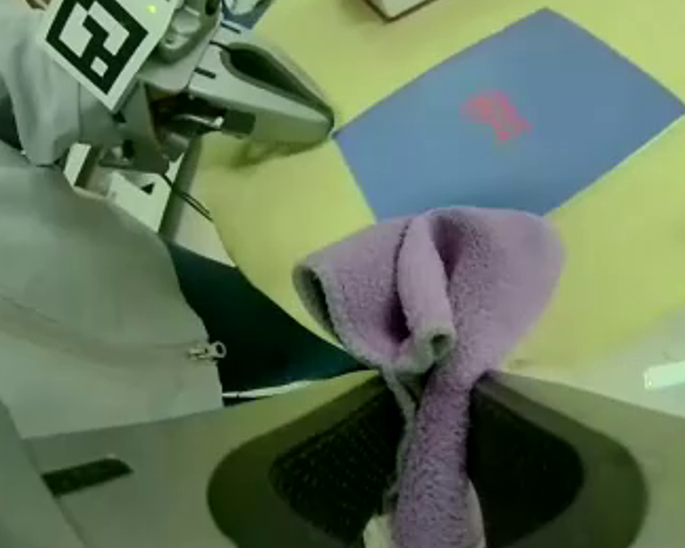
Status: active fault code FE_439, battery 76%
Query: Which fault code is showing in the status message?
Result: FE_439
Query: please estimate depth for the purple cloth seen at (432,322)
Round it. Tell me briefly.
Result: About 9 cm.
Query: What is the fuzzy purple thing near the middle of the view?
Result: It is a soft purple cloth, like a small towel.
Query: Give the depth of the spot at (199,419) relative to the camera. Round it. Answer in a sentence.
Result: It's roughly 7 cm from the lens.
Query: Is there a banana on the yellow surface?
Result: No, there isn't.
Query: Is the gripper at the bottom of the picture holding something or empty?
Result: Holding something
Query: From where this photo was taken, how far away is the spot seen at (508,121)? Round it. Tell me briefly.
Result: Depth: 18 cm.
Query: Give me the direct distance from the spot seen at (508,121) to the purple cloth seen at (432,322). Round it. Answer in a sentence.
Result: I'd say 17 cm.
